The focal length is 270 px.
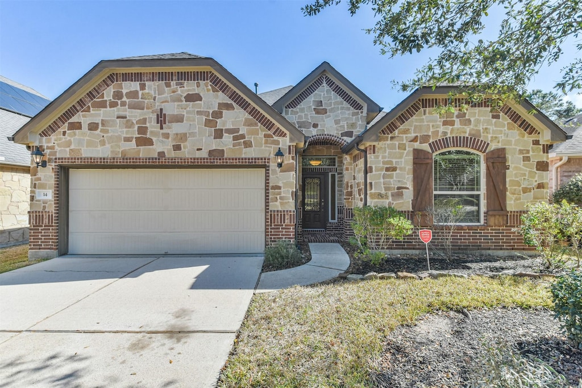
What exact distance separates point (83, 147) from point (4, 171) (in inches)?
178

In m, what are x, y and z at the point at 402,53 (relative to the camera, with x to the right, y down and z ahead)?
(1.83, -2.29, 4.49)

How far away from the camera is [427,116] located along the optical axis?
24.1 feet

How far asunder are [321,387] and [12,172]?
1234 cm

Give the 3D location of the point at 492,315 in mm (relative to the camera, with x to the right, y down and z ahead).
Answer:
(2686, 1621, 3660)

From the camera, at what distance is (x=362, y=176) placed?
26.9 feet

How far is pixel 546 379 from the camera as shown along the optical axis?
2.03 meters

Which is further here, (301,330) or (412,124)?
(412,124)

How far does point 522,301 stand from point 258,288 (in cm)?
407

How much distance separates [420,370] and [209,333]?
236 centimetres

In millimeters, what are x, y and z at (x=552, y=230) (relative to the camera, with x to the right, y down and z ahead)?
(5548, 771, 5820)

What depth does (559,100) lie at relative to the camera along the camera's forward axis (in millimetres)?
4691

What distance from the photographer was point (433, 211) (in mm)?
7207

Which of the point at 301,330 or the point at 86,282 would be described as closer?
the point at 301,330

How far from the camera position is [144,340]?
3.23 metres

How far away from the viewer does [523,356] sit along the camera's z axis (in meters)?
2.71

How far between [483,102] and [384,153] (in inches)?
112

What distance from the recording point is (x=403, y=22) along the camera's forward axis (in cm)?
428

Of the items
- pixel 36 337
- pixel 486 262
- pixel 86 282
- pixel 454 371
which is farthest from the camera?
pixel 486 262

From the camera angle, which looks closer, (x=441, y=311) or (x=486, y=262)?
(x=441, y=311)

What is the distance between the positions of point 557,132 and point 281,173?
23.2ft

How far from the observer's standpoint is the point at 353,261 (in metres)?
6.70

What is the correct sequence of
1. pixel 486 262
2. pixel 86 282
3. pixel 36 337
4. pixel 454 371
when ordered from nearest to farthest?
pixel 454 371
pixel 36 337
pixel 86 282
pixel 486 262
